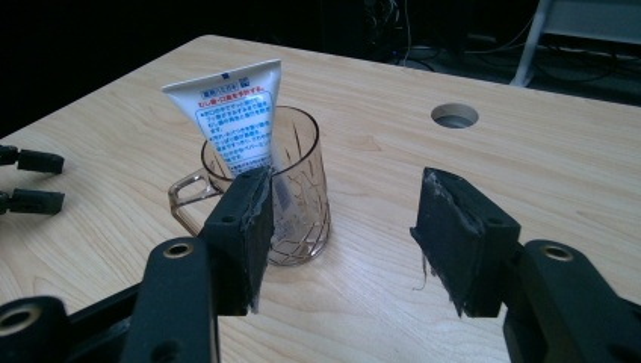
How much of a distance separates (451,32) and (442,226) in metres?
1.732

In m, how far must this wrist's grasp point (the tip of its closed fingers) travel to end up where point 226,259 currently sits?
0.051

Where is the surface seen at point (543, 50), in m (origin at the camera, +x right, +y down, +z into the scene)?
(1.161, -0.678, 1.693)

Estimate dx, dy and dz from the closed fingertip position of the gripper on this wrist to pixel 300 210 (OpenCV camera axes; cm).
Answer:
(-2.2, 1.3, 10.3)

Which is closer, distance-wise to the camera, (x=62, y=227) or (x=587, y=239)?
(x=587, y=239)

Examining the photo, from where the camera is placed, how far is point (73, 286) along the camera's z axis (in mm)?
274

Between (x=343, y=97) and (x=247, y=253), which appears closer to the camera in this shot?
(x=247, y=253)

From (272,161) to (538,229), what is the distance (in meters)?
0.209

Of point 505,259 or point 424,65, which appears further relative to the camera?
point 424,65

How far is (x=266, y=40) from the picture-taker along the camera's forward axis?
1.498 meters

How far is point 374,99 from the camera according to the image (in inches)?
16.23

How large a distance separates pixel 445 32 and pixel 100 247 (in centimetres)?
171.8

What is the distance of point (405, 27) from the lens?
5.906ft

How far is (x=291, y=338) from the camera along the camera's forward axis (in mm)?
218

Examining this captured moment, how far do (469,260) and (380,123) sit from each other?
0.314 m

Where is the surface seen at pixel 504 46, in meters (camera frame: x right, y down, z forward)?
(0.962, -0.705, 1.704)

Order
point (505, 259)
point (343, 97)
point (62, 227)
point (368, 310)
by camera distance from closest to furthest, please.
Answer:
point (505, 259), point (368, 310), point (62, 227), point (343, 97)

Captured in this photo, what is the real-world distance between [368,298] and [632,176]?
0.810ft

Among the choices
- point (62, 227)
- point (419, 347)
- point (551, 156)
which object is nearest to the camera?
point (419, 347)

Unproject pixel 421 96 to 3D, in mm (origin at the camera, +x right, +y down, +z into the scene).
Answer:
(124, -104, 403)

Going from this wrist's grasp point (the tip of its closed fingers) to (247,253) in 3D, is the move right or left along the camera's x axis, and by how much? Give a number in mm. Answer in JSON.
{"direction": "left", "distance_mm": 25}

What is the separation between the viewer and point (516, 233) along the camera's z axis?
0.227 ft

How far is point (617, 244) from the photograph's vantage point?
232mm

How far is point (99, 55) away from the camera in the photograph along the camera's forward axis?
2.531 ft

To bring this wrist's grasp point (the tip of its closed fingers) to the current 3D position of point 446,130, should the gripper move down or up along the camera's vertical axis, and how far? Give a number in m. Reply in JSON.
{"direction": "up", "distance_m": 0.060}

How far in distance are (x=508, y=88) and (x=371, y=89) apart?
0.535 ft

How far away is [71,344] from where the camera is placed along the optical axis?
0.192 feet
